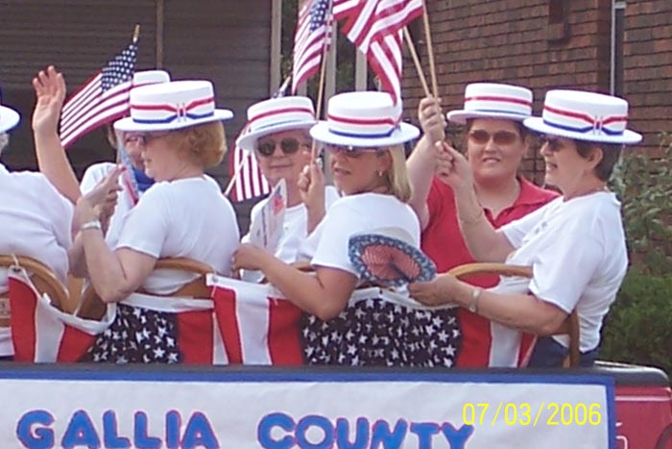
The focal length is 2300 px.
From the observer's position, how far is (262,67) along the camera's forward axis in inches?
719

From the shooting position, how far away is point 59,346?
252 inches

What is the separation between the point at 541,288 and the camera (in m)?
6.42

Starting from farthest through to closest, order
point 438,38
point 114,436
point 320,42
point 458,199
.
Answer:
point 438,38 > point 320,42 > point 458,199 > point 114,436

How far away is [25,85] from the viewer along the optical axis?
704 inches

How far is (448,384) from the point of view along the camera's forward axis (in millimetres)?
6110

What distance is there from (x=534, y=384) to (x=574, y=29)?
11904 millimetres

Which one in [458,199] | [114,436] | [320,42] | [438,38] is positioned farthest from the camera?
[438,38]

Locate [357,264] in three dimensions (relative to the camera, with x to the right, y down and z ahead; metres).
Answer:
(0.06, 0.11, 6.32)

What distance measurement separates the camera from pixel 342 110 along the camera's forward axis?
266 inches

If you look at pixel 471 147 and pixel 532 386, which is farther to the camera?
pixel 471 147

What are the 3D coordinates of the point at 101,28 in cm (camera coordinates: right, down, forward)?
(-184, -154, 1802)

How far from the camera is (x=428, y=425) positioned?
608cm

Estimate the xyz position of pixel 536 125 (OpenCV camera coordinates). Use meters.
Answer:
(0.60, -0.29, 6.85)

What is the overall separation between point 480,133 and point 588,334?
1500 millimetres

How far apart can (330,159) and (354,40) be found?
1186 millimetres

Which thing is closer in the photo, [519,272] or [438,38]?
[519,272]

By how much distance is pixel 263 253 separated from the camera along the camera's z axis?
6.60 m

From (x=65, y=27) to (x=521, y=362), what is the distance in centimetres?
1184

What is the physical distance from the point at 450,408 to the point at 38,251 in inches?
52.7

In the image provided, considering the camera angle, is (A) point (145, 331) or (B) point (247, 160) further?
(B) point (247, 160)

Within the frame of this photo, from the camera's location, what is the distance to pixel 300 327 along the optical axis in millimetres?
6555

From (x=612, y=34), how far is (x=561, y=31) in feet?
2.20
